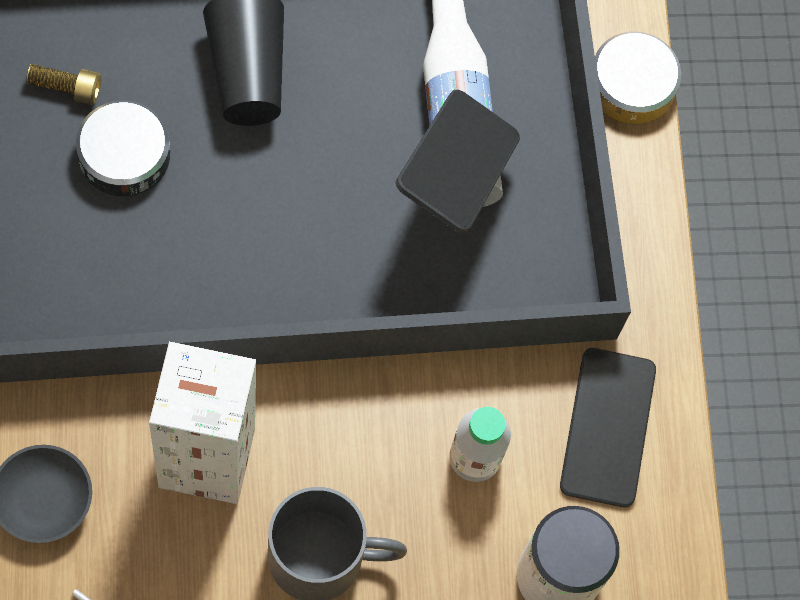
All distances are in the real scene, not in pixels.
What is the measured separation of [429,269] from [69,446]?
0.365 metres

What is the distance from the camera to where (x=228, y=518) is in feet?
6.032

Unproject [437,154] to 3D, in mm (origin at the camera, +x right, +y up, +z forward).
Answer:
(33, 129, 1851)

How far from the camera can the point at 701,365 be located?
191.9 cm

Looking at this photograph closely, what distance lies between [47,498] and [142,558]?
0.099 meters

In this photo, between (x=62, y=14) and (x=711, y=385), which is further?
(x=711, y=385)

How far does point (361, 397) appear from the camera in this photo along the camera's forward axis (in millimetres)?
1885

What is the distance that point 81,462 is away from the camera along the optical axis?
1.823 m

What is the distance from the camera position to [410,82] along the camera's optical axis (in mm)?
1993

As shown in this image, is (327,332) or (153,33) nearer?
(327,332)

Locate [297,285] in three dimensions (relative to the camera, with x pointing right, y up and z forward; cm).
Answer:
(-9.4, 1.3, 191.5)

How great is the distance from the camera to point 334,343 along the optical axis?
1.854 m

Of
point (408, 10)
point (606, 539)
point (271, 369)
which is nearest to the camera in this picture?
point (606, 539)

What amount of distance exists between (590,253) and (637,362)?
115 mm

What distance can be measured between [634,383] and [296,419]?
0.308m

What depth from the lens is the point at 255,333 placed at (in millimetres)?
1820

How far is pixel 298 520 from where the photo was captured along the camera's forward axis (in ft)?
6.031
